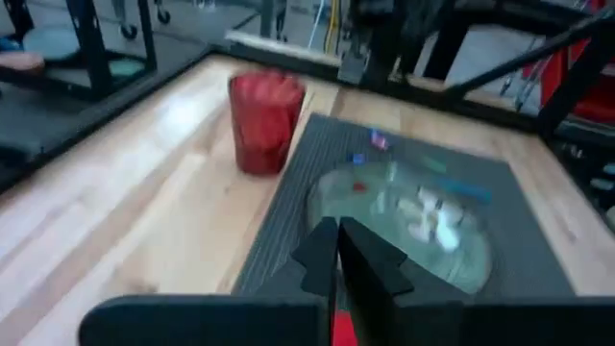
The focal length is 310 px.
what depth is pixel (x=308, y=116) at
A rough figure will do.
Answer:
56 cm
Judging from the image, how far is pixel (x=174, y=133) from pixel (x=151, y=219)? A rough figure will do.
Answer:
17 cm
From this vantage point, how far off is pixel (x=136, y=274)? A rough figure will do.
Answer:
28 cm
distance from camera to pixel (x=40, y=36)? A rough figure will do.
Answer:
184 cm
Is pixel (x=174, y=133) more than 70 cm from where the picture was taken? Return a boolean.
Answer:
False
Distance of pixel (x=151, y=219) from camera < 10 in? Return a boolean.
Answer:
False
